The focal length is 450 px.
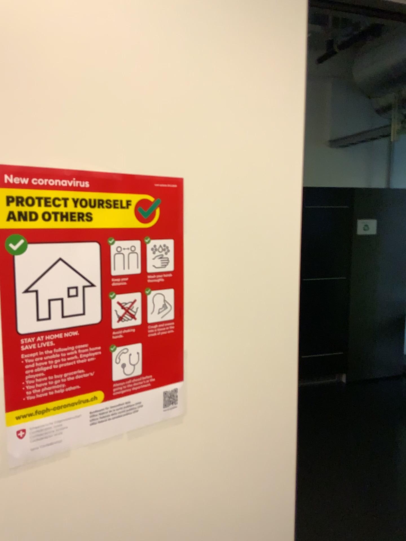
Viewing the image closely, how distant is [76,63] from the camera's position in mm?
633

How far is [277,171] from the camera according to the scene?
89 centimetres

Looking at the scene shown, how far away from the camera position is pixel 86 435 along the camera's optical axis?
0.69 meters

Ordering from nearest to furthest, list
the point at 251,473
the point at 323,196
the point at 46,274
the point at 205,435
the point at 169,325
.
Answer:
the point at 46,274
the point at 169,325
the point at 205,435
the point at 251,473
the point at 323,196

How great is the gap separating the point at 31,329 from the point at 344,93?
485 cm

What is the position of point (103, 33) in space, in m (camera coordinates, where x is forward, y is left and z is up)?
(0.65, 0.14, 0.34)

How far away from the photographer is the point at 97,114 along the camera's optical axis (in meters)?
0.66

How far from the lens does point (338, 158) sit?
4.77 meters

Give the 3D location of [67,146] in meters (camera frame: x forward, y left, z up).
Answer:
(0.64, 0.19, 0.17)

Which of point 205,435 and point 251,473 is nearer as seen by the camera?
point 205,435

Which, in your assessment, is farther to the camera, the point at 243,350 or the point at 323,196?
the point at 323,196

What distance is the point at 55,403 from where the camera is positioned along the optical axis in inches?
25.8

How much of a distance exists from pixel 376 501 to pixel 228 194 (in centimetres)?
240

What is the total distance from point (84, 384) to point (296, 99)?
0.66m

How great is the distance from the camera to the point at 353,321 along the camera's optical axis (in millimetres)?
4375

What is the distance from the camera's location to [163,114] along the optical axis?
723 millimetres

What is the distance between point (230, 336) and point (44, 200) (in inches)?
16.7

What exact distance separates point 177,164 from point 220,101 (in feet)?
0.48

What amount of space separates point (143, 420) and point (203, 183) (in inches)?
16.5

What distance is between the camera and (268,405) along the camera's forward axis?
93 cm

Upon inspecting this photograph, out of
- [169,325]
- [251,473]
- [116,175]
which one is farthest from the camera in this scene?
[251,473]

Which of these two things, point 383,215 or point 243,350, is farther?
point 383,215

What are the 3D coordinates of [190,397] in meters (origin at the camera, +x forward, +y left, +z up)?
(0.81, 0.02, -0.24)
